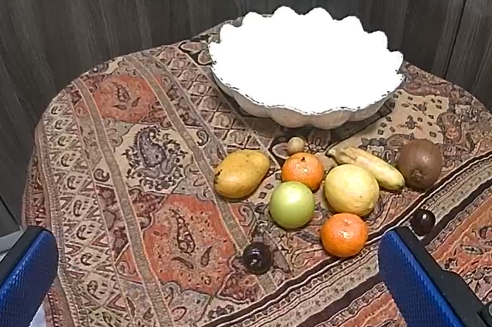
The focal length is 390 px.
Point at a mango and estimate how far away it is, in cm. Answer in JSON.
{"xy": [241, 174], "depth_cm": 41.5}
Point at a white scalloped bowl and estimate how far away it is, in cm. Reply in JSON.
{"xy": [304, 74], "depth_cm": 61.0}
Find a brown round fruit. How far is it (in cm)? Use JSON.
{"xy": [420, 164], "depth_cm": 39.9}
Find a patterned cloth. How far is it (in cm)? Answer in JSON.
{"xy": [172, 246], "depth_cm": 37.7}
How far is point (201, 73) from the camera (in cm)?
63.2
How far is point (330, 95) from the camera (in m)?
0.562
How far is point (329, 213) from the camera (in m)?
0.404
